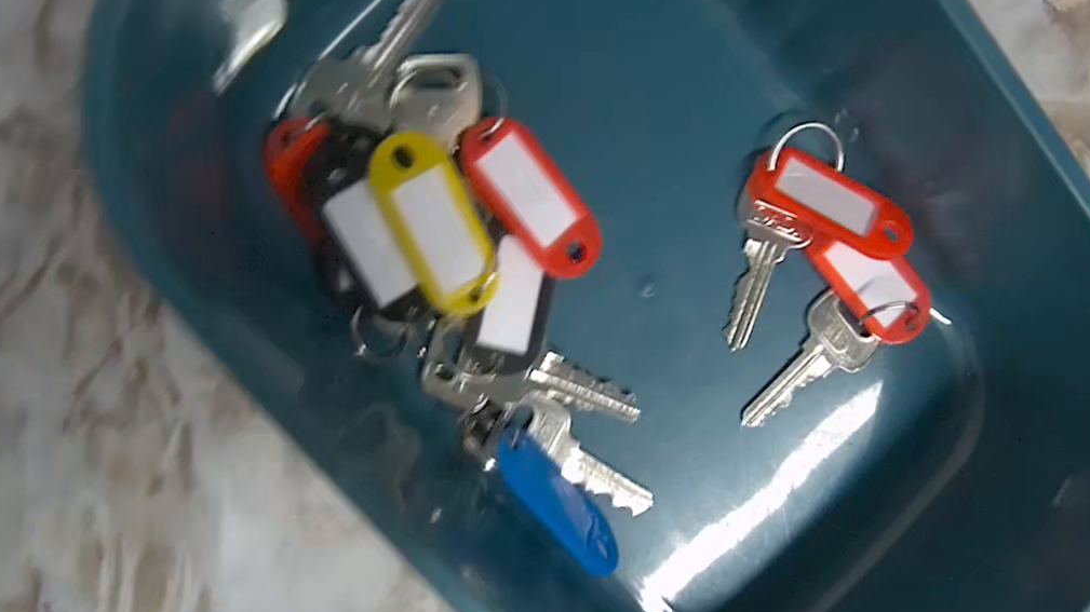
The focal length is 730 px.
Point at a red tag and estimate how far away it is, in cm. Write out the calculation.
Position in the image: (525, 192)
Endpoints: (475, 127), (586, 271)
Apparent span = sqrt((586 - 475)^2 + (271 - 127)^2) = 182 px
Actual span: about 4.8 cm
Distance from the camera = focal length * actual span / apparent span = 730 * 4.8 / 182 = 19.3 cm
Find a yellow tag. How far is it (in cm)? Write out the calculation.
Position in the image: (425, 201)
Endpoints: (399, 241), (472, 204)
Apparent span = sqrt((472 - 399)^2 + (241 - 204)^2) = 82 px
Actual span: about 2.1 cm
Distance from the camera = focal length * actual span / apparent span = 730 * 2.1 / 82 = 18.7 cm
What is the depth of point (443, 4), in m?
0.200
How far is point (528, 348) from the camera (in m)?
0.207
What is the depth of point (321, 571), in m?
0.210
